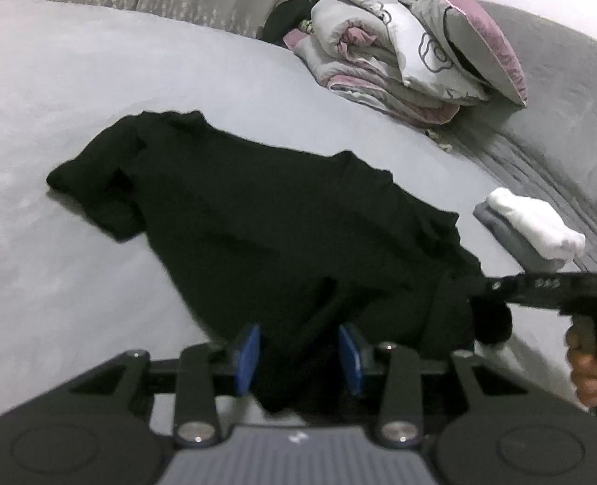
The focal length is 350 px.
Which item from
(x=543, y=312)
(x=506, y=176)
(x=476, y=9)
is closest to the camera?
(x=543, y=312)

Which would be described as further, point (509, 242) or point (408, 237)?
point (509, 242)

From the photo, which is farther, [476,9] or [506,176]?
[506,176]

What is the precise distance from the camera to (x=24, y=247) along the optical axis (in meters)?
0.167

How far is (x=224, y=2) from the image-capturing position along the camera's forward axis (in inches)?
73.25

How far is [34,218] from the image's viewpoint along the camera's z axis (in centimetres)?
18.6

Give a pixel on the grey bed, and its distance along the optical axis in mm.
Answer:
(23, 116), 261 mm

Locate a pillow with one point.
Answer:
(469, 27)

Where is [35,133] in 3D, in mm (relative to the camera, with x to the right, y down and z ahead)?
(-253, -106, 251)

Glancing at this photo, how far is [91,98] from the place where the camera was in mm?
347

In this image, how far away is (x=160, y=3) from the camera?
1726 mm

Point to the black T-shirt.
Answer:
[264, 218]

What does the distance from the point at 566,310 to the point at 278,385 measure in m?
0.226

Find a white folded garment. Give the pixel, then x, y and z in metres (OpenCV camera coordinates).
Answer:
(534, 223), at (0.403, -0.034, 0.494)

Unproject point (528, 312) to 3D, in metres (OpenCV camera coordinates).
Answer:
(0.317, 0.095, 0.395)

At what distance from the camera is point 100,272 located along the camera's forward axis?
0.184 metres

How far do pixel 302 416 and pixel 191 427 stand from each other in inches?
4.72

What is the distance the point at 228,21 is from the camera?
1.965m

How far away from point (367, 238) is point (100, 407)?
293 millimetres

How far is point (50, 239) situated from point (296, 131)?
410mm

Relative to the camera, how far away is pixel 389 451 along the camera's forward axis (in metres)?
0.054
